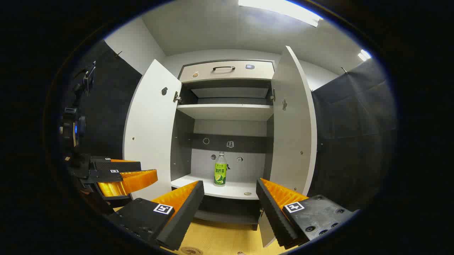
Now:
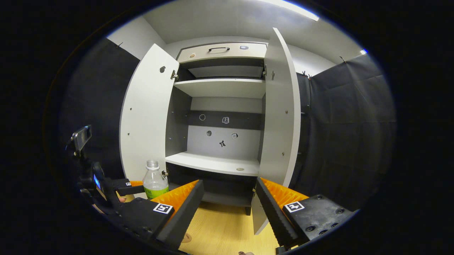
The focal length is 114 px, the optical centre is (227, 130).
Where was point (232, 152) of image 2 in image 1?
[237, 176]
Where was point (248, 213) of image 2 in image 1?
[255, 229]
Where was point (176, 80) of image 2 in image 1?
[178, 102]
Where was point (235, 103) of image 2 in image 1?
[240, 127]
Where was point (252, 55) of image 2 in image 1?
[258, 76]
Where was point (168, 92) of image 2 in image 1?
[171, 116]
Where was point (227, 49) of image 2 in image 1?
[233, 68]
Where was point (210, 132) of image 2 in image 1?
[214, 156]
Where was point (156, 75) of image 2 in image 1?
[158, 96]
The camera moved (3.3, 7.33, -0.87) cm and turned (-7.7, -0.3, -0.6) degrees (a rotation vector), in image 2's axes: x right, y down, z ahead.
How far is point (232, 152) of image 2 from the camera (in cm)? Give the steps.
Same point in image 1: (237, 176)
Lens distortion: too large to triangulate
Depth by eye: about 69.9 cm
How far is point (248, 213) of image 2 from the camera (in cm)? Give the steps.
Same point in image 1: (255, 229)
Lens distortion: too large to triangulate
Depth by eye: about 47.8 cm
